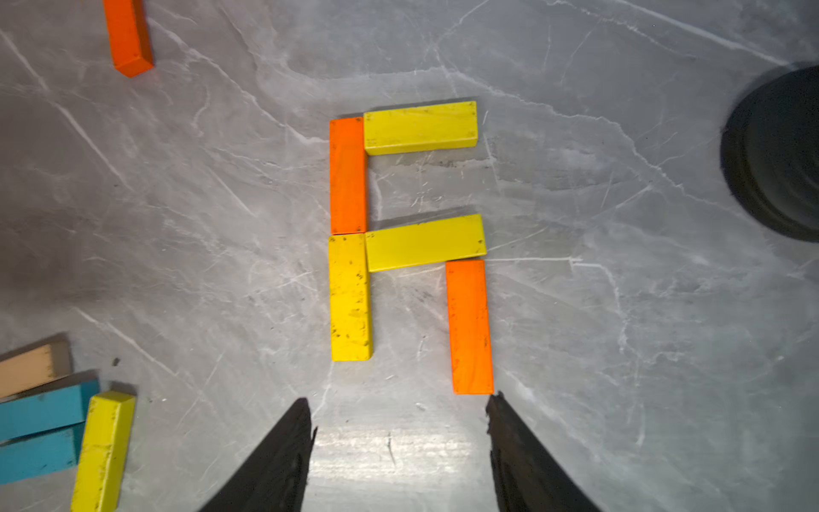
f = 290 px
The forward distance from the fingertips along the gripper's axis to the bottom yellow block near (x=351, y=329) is 11 cm.
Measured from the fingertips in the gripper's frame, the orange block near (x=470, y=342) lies 5 cm right, 6 cm down and 10 cm forward.
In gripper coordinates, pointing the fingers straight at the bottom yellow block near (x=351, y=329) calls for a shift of 4 cm left and 6 cm down.
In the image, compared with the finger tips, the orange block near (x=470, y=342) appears higher.
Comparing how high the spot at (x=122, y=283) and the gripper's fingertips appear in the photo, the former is higher.
